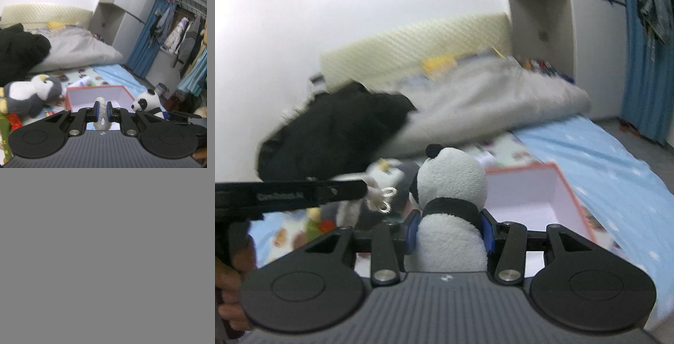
Measured in 3D, the distance from the cream quilted headboard at column 45, row 14 to the white cabinet at column 116, row 26 is 53.6 inches.
Relative to the camera, the cream quilted headboard at column 45, row 14 sits at a depth of 44.0 inches.
The white cabinet at column 116, row 26 appears at a camera distance of 66.3 inches.
Along the camera's viewing axis, the spot at pixel column 131, row 89 is 28.6 inches out.
The camera sees the spot at pixel column 29, row 43 at a depth of 14.0 inches.
In this image, the depth of the spot at pixel column 50, row 76 is roughly 16.1 inches.
The spot at pixel column 137, row 152 sits 1.6 inches from the camera.
Comparing the spot at pixel column 106, row 90 and the spot at pixel column 33, row 15, the smaller distance from the camera belongs to the spot at pixel column 106, row 90.
